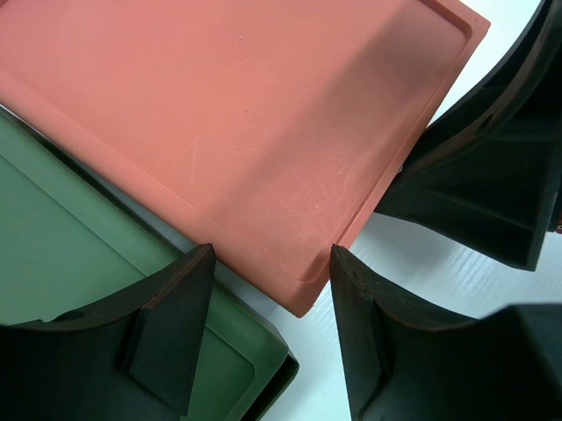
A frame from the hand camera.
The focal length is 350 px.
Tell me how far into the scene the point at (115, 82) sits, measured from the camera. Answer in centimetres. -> The camera is 15.4 cm from the point at (115, 82).
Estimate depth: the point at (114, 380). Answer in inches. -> I'd estimate 2.6 in.
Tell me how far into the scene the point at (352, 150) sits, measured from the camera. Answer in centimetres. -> About 16.2 cm from the camera.
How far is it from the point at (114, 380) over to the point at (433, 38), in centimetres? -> Looks like 19.9 cm.
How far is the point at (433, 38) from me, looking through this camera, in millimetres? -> 177 mm from the camera.
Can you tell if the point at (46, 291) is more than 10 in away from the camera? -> No
